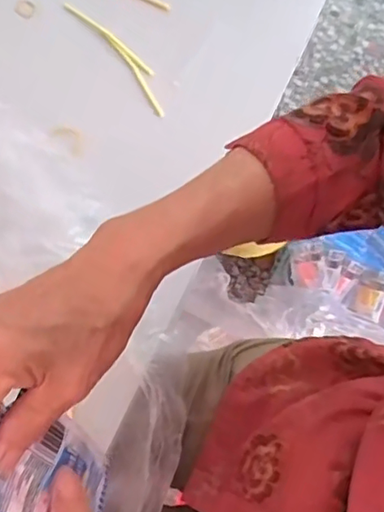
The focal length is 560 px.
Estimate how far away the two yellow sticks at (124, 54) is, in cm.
57.7
